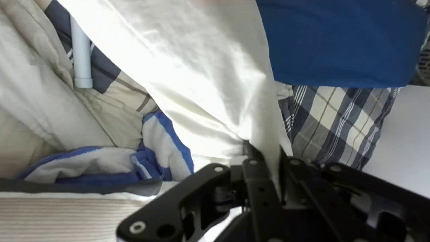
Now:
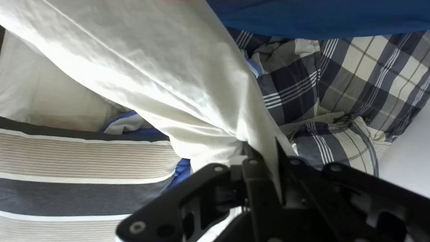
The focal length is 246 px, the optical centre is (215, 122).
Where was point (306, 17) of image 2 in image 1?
[287, 59]
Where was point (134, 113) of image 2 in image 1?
[79, 153]
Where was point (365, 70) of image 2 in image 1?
[328, 119]
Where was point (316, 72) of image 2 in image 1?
[290, 116]
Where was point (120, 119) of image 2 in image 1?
[54, 160]
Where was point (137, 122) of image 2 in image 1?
[82, 165]
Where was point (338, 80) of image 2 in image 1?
[306, 127]
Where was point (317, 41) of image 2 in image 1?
[290, 86]
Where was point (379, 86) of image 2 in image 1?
[338, 136]
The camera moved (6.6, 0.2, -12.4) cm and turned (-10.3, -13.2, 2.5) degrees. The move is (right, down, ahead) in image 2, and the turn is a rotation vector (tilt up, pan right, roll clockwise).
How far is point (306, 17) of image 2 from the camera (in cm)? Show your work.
Match in image 1: (287, 59)
Lens distortion: small
Without the rotation = (287, 59) rotated by (10.3, 13.2, -2.5) degrees = (358, -6)
Disparity in x = 358 - 306 = 52 px
Pixels from centre = 358 - 215 = 143 px
Depth = (focal length * move right - pixels from centre * move ahead) / disparity = (246 * 6.6 - 143 * (-12.4)) / 52 = (1623.6 - (-1773.2)) / 52 = 3396.8 / 52 = 65.3 cm
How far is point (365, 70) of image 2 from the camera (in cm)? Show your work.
Match in image 1: (328, 119)
Lens distortion: small
Without the rotation = (328, 119) rotated by (10.3, 13.2, -2.5) degrees = (409, 63)
Disparity in x = 409 - 365 = 44 px
Pixels from centre = 409 - 215 = 194 px
Depth = (focal length * move right - pixels from centre * move ahead) / disparity = (246 * 6.6 - 194 * (-12.4)) / 44 = (1623.6 - (-2405.6)) / 44 = 4029.2 / 44 = 91.6 cm
